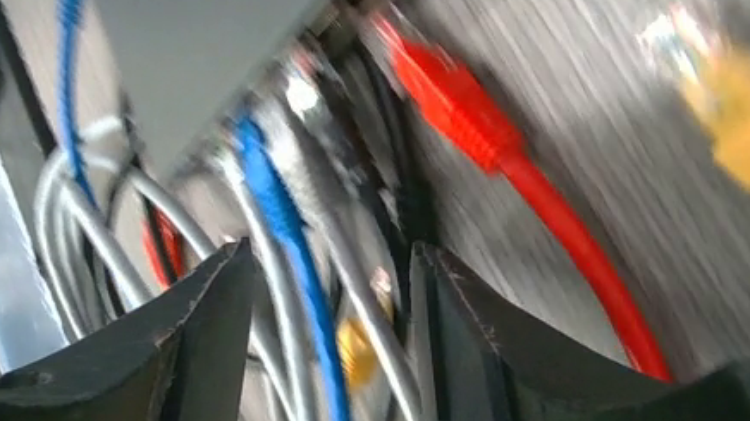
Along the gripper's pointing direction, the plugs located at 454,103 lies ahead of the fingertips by 0.7 inches.
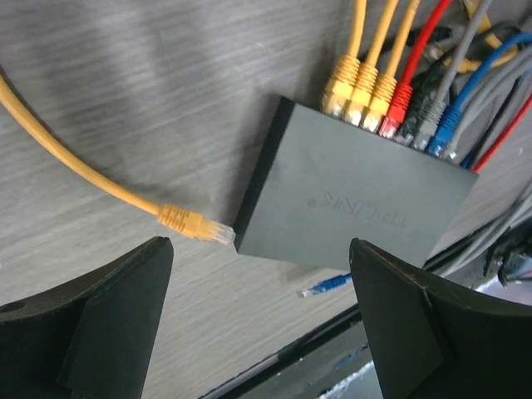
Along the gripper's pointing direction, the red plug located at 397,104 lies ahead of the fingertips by 3.8 inches.
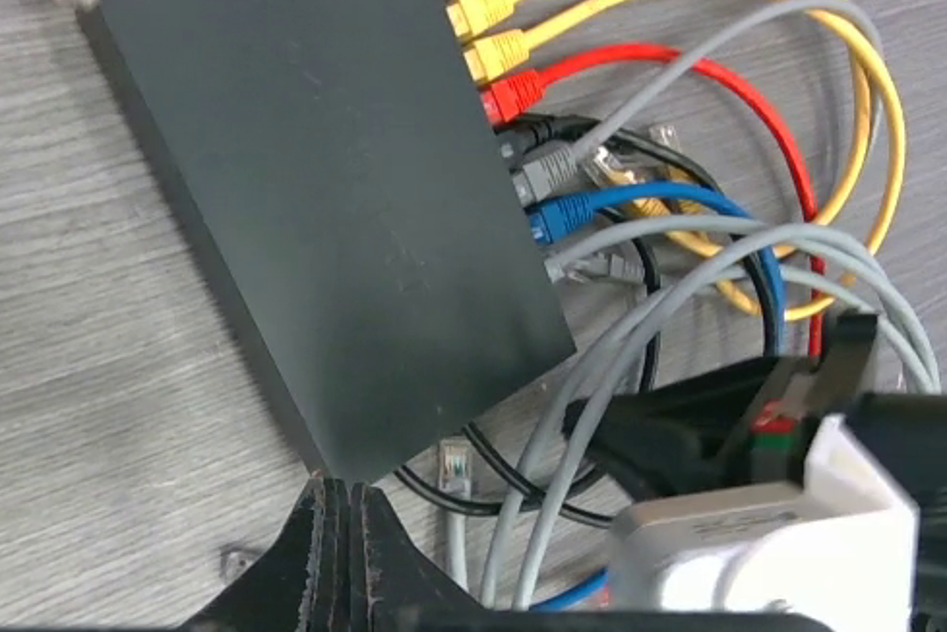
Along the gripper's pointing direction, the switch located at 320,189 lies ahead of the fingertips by 4.4 inches.
